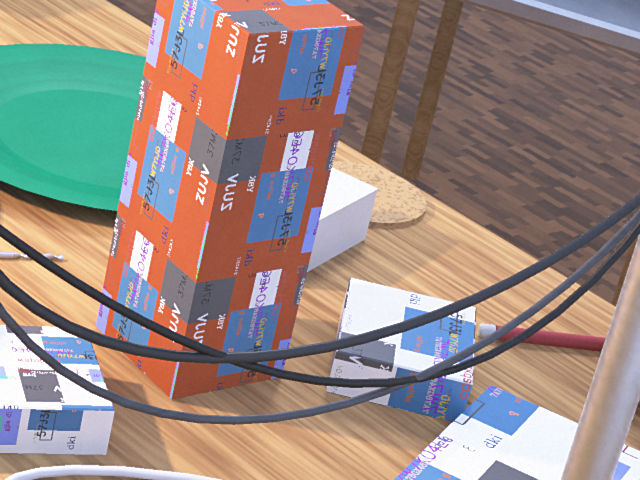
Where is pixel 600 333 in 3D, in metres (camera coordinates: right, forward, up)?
(0.169, 1.195, -0.056)

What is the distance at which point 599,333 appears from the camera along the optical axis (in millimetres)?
1195

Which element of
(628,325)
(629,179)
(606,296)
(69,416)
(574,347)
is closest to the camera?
(628,325)

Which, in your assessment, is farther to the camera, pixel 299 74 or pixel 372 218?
pixel 372 218

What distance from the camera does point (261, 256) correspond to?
101.3cm

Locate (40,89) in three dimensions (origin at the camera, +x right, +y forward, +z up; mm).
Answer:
(-186, 1325, 100)

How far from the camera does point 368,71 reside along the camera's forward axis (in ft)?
11.323

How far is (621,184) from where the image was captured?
10.651 ft

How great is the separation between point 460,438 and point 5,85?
44.3 cm

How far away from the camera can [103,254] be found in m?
1.149

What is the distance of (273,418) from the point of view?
73.7 centimetres

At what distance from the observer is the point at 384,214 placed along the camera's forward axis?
4.161 ft

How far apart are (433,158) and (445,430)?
215.3 cm

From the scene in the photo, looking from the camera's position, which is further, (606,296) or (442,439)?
(606,296)

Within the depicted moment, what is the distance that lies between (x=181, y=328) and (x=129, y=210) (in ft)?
0.233

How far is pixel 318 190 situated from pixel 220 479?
158 mm

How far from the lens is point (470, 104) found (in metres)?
3.416

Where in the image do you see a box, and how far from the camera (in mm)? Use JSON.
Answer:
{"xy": [227, 179], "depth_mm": 972}
